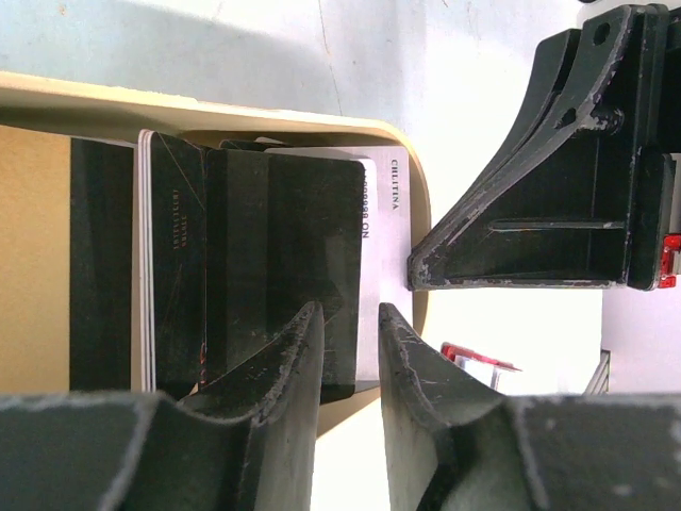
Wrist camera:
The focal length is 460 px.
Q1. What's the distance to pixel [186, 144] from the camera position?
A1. 11.7 centimeters

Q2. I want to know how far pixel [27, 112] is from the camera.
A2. 9.0 centimeters

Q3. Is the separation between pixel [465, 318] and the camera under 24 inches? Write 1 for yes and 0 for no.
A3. 1

